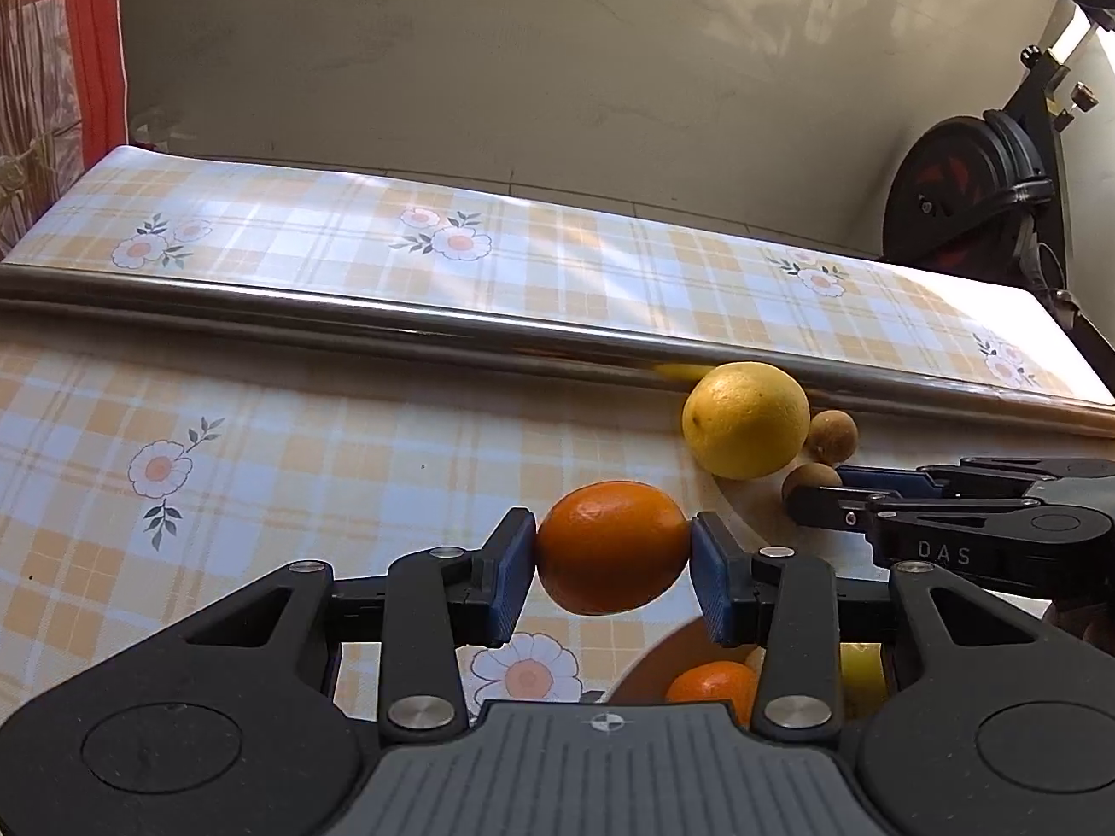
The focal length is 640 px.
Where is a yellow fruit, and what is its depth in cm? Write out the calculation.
Location: (746, 418)
Endpoints: (682, 420), (809, 420)
Apparent size = 809 - 682 = 127 px
Real size ≈ 5.9 cm
Distance from the camera = focal length × real size / apparent size = 640 × 5.9 / 127 = 29.7 cm
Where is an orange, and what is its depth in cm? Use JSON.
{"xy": [613, 545], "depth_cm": 13.3}
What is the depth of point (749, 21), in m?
1.220
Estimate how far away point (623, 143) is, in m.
1.405
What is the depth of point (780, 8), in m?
1.201
